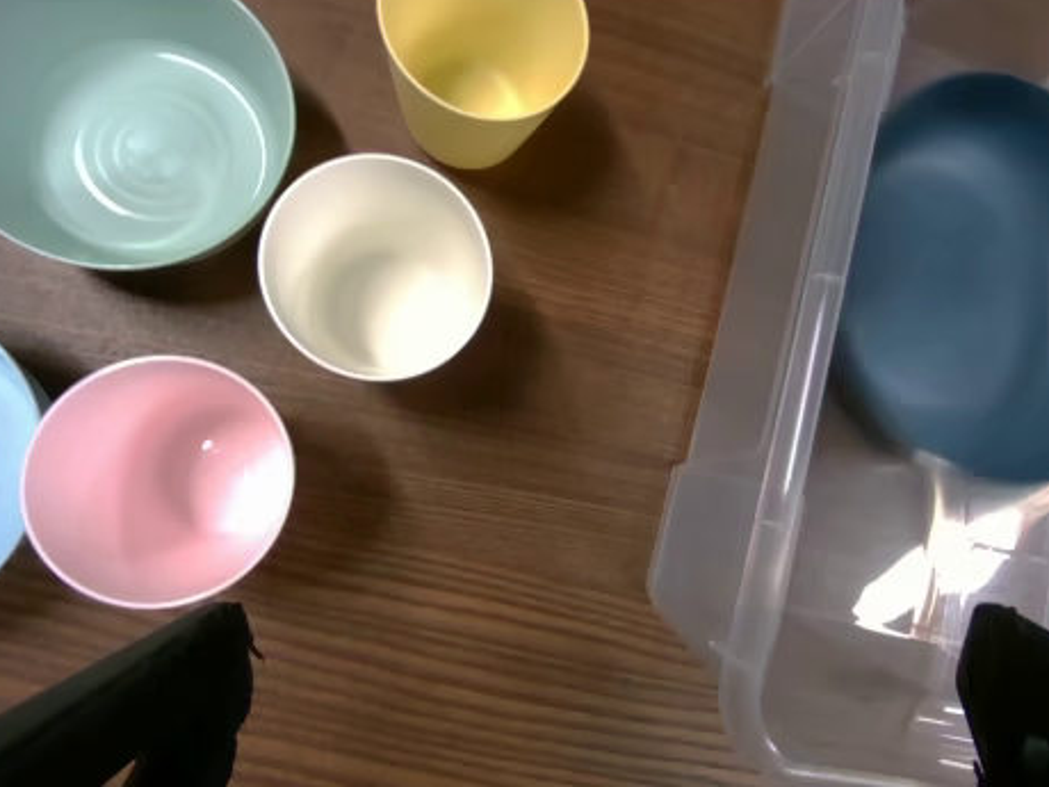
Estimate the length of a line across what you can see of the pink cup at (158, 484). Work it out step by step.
Real size ≈ 7.8 cm
Edge pixels: (158, 357), (158, 607)
Size in pixels = 607 - 357 = 250 px
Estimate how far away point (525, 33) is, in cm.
31.5
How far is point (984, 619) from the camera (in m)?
0.09
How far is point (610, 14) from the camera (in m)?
0.37
